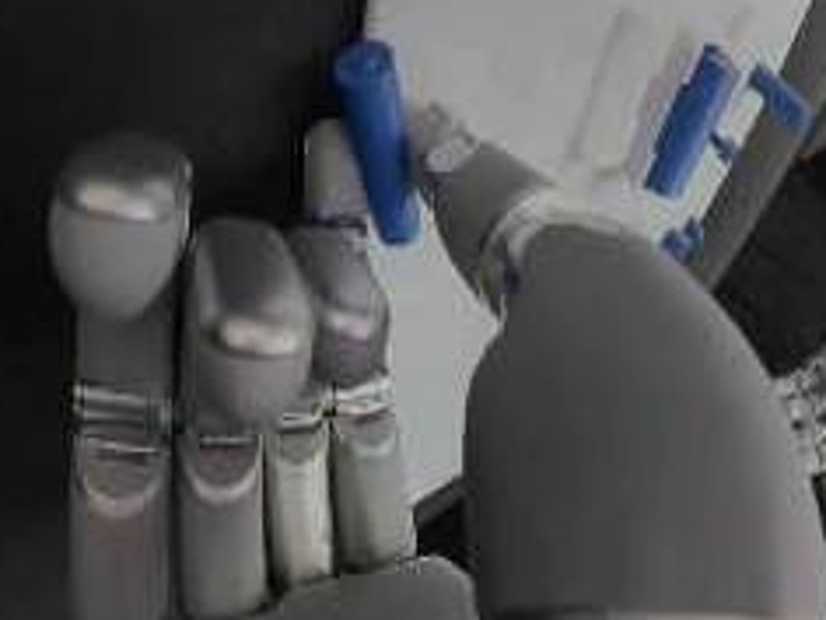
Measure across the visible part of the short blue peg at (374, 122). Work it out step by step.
True span ≈ 5.4 cm
Opposite edges: (359, 44), (400, 247)
Span in pixels = sqrt((400 - 359)^2 + (247 - 44)^2) = 207 px
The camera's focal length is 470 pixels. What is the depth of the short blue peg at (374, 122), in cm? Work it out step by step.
Distance from the camera = focal length * true span / span in pixels = 470 * 5.4 / 207 = 12.3 cm
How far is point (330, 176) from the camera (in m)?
0.123
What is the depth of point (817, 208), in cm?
181.6
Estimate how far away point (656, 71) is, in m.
0.194
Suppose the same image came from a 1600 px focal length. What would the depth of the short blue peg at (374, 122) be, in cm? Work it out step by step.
Distance from the camera = focal length * true span / span in pixels = 1600 * 5.4 / 207 = 41.7 cm
